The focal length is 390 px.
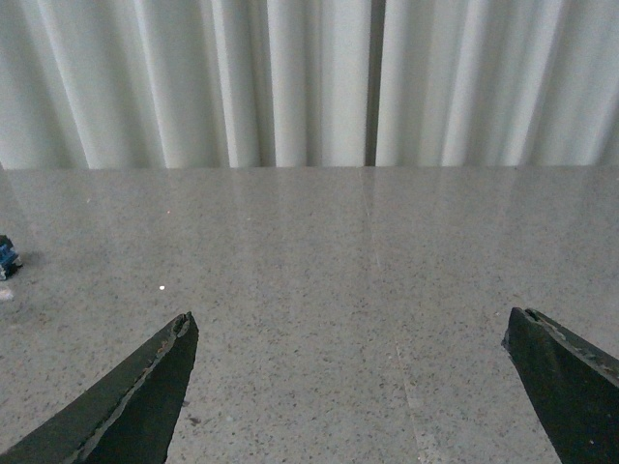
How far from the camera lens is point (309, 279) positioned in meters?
0.384

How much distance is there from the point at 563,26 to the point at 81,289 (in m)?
0.737

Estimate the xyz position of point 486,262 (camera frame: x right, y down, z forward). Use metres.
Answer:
(0.187, 0.027, 0.406)

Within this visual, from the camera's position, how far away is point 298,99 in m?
0.645

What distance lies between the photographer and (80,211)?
525 millimetres

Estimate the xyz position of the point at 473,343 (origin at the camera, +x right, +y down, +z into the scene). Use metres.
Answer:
(0.131, 0.086, 0.308)

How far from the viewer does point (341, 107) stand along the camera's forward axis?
648 millimetres

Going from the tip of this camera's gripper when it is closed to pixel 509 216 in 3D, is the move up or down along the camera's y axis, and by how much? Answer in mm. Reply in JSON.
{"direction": "up", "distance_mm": 49}

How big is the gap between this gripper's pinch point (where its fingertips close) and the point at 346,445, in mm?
175

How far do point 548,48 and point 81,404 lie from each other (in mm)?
721

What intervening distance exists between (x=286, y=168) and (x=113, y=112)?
325 mm

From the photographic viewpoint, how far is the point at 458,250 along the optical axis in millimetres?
427

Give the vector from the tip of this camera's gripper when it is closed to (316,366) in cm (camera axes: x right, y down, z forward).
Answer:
(-0.3, 7.6, 19.1)

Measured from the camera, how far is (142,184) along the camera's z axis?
605mm

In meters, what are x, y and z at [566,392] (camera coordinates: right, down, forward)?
(0.054, 0.033, 0.080)

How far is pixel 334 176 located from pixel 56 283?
0.403 metres

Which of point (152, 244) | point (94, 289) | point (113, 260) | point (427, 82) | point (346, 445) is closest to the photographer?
point (346, 445)

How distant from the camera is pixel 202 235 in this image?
465 mm

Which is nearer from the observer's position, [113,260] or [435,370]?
[435,370]

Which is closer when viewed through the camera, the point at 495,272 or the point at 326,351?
the point at 326,351

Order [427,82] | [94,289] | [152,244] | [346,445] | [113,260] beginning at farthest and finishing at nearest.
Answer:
[427,82]
[152,244]
[113,260]
[94,289]
[346,445]

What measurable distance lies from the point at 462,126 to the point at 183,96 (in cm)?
47.6

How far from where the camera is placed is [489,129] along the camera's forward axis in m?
0.664

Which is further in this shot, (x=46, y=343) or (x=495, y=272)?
(x=495, y=272)

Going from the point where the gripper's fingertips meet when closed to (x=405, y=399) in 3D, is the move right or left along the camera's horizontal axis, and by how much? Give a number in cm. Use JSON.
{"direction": "right", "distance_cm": 5.8}

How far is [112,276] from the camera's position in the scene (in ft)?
1.288

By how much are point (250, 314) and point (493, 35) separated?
0.560 m
